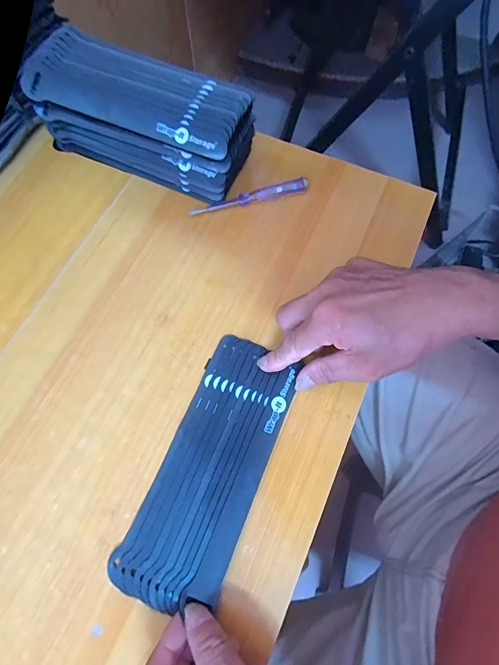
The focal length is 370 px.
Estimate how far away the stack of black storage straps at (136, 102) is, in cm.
36.0
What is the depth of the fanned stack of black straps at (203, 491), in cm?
28.8
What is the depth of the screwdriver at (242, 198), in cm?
37.2
